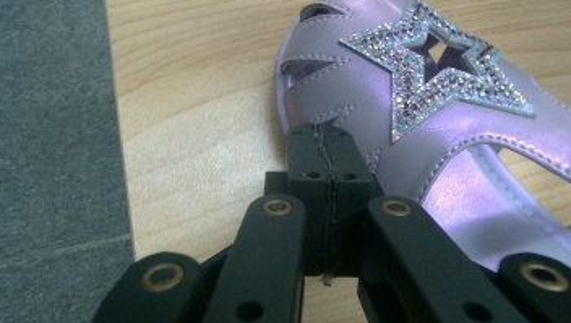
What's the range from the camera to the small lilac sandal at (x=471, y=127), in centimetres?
9.0 centimetres

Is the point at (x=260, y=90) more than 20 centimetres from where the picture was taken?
No

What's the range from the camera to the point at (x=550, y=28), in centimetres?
16.2 centimetres

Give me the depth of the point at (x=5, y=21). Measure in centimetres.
75.5 centimetres

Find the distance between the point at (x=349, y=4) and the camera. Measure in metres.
0.100 metres

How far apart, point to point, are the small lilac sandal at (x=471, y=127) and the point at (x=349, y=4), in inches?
1.9 inches

